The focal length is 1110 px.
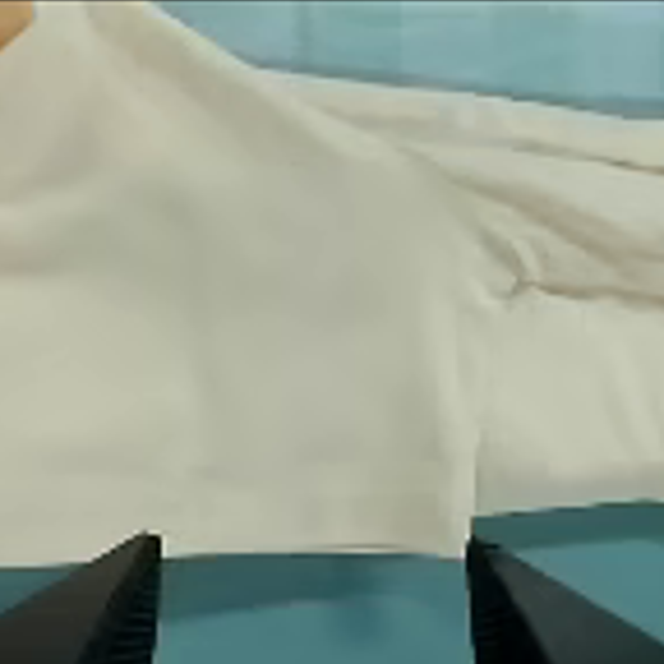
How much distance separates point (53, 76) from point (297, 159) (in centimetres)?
8.0

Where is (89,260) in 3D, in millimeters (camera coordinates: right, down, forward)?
(-71, -21, 327)

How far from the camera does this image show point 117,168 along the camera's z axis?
33.6 cm

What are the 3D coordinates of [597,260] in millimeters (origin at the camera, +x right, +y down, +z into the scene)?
(98, -26, 413)

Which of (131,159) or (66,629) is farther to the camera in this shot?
(131,159)

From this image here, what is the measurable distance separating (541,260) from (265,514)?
5.57 inches

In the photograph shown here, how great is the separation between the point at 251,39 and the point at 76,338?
116 millimetres

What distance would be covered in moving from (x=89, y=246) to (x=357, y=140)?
10.0 centimetres

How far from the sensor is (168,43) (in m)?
0.35

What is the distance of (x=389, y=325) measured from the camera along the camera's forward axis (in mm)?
369

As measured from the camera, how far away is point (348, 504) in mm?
351

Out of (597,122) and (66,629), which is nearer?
(66,629)

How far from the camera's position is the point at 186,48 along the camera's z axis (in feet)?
1.16

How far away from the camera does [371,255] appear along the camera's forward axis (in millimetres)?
370

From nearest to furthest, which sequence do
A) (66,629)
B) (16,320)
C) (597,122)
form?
(66,629) < (16,320) < (597,122)

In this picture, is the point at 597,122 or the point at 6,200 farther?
the point at 597,122

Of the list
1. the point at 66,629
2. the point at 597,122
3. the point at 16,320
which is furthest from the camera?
the point at 597,122

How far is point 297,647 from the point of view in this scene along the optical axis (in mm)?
334

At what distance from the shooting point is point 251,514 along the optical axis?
0.34 m

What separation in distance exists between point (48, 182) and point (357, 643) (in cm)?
16.9

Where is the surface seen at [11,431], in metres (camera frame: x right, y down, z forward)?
(-0.089, 0.028, 0.308)

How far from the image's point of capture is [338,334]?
360 millimetres
